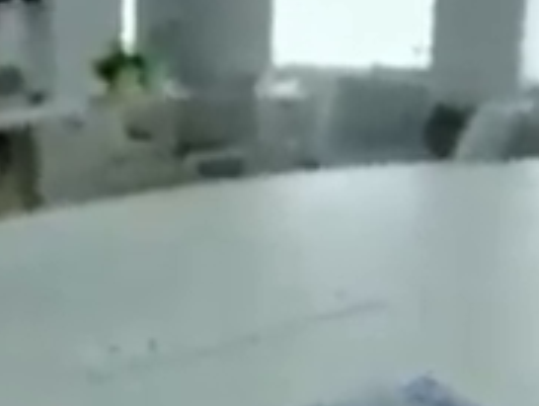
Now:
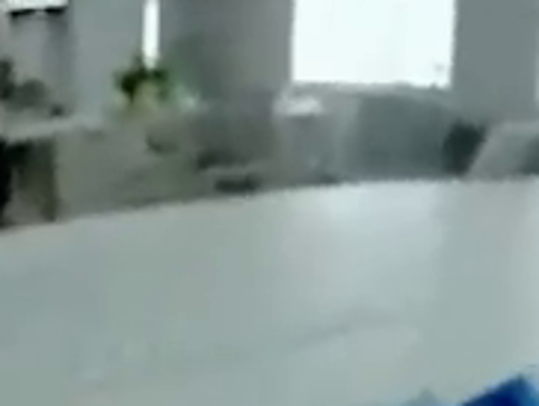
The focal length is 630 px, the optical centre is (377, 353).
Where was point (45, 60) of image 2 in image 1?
[24, 47]
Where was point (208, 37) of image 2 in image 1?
[188, 22]
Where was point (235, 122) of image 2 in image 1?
[216, 107]
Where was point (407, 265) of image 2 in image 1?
[396, 250]
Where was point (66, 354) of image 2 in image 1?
[60, 346]
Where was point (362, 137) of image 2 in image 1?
[344, 120]
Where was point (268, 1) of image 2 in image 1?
out of view
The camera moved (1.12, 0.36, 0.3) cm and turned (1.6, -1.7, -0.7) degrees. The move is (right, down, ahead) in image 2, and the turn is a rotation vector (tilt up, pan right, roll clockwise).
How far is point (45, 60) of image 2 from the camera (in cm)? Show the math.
Match in image 1: (24, 47)
Lens distortion: too large to triangulate
Depth by eye ≈ 485.9 cm
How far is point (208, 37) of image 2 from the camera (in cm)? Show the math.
Match in image 1: (188, 22)
Lens distortion: too large to triangulate
Depth by eye ≈ 528.5 cm
